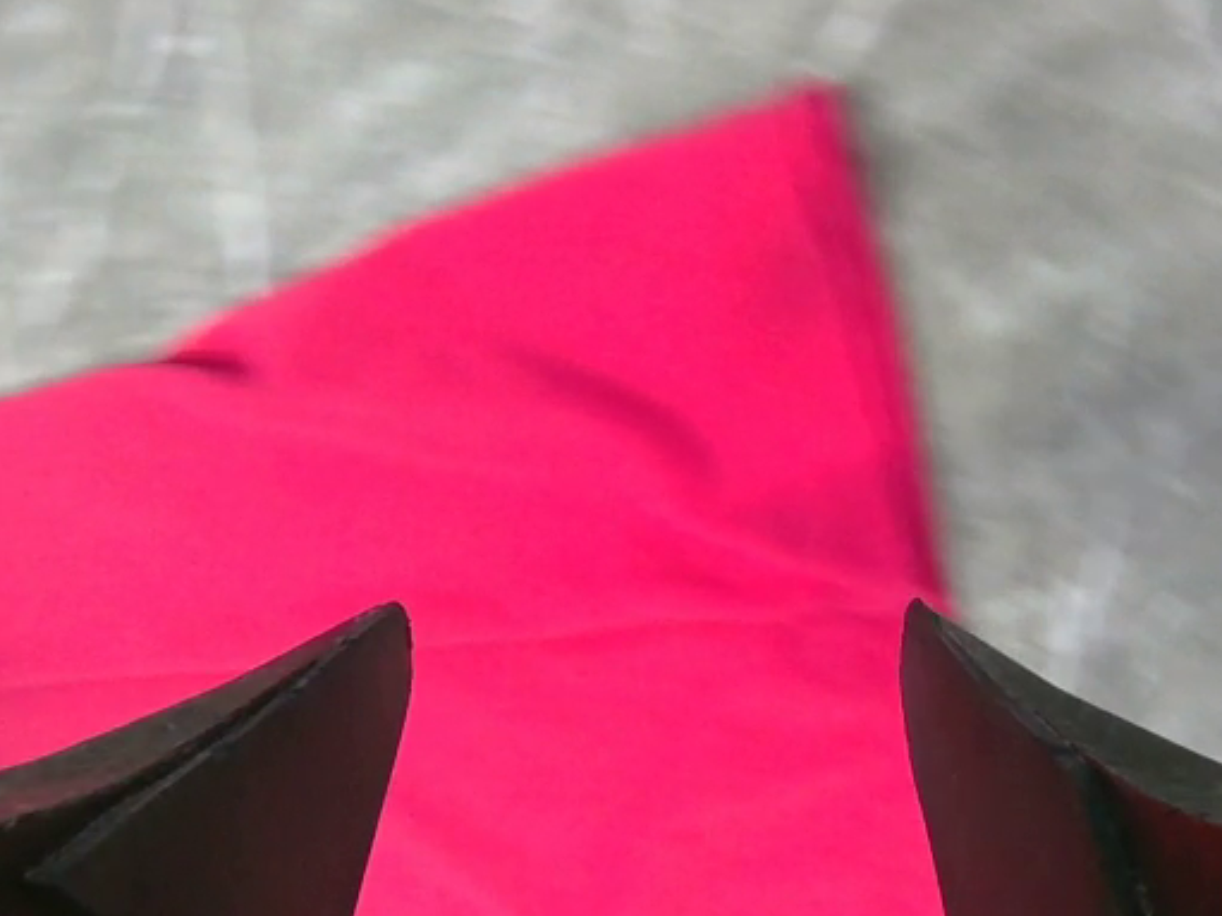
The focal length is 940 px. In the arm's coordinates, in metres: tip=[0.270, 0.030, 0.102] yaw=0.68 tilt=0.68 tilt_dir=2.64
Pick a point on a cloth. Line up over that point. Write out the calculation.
Cloth: at (594, 422)
Spot straight below the gripper: (775, 494)
Gap right in the picture ≈ -0.048 m
Gap up in the picture ≈ 0.017 m
Picture right, in the arm's axes = (cos(yaw), sin(yaw)) = (cos(0.68), sin(0.68)) = (0.778, 0.629)
Picture up, in the arm's axes = (-sin(yaw), cos(yaw)) = (-0.629, 0.778)
Move = gap right × picture right + gap up × picture up = -0.048 × (0.778, 0.629) + 0.017 × (-0.629, 0.778) = (-0.048, -0.017) m
New position = tip + move = (0.270, 0.030) + (-0.048, -0.017) = (0.222, 0.013) m
Length of the move = √((-0.048)² + (-0.017)²) = 0.051 m
Lined up already (within 0.02 m)? 0.051 ≥ 0.02, so no
